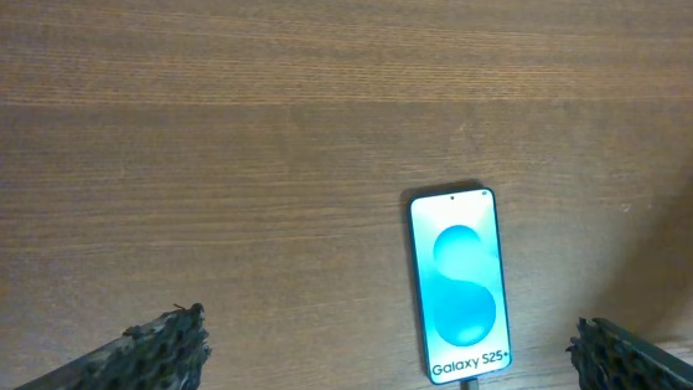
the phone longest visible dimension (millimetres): 154
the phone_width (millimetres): 74
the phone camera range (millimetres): 331
